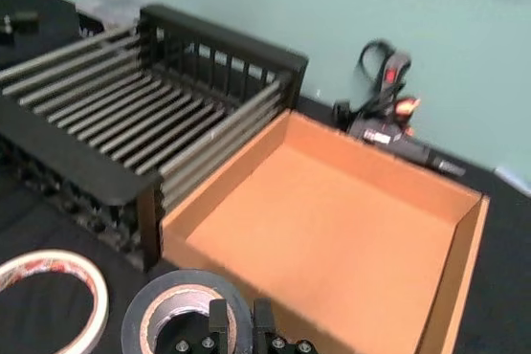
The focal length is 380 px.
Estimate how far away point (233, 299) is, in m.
0.183
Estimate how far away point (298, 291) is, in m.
0.286
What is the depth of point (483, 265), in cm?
31.9
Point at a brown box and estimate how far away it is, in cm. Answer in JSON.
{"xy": [360, 240], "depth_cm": 32.6}
